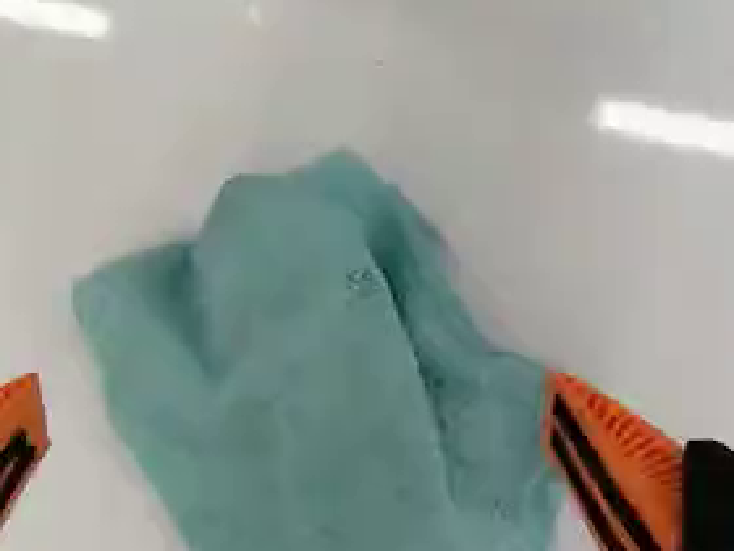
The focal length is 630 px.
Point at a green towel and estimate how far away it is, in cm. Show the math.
Location: (310, 402)
Opposite edges: (186, 541), (491, 345)
Size in the image = √((491 - 186)² + (541 - 345)²) = 363 px
True size ≈ 14.8 cm
Depth = focal length × true size / size in the image = 630 × 14.8 / 363 = 25.7 cm
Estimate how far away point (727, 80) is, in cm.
29.3
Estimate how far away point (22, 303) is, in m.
0.29
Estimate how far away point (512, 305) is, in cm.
28.7
